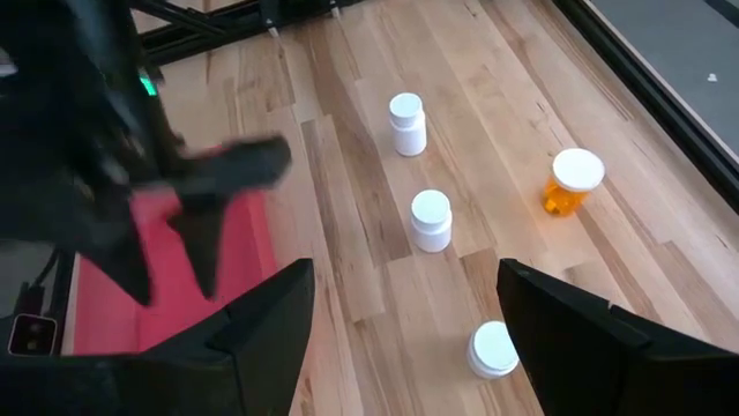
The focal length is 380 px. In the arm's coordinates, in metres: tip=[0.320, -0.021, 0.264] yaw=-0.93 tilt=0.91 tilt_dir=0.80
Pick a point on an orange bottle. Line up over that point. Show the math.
Orange bottle: pixel (579, 168)
Spot straight below the gripper: (446, 377)
Offset right in the picture ≈ 0.139 m
Offset up in the picture ≈ 0.170 m
Picture right, in the arm's axes = (cos(yaw), sin(yaw)) = (cos(-0.93), sin(-0.93)) = (0.598, -0.802)
Picture up, in the arm's axes = (-sin(yaw), cos(yaw)) = (0.802, 0.598)
Move = offset right × picture right + offset up × picture up = 0.139 × (0.598, -0.802) + 0.170 × (0.802, 0.598) = (0.219, -0.010) m
Goal = tip + move = (0.320, -0.021) + (0.219, -0.010) = (0.539, -0.031) m
Length of the move = √(0.219² + (-0.010)²) = 0.219 m
Already lined up (within 0.02 m)? 0.219 ≥ 0.02, so no
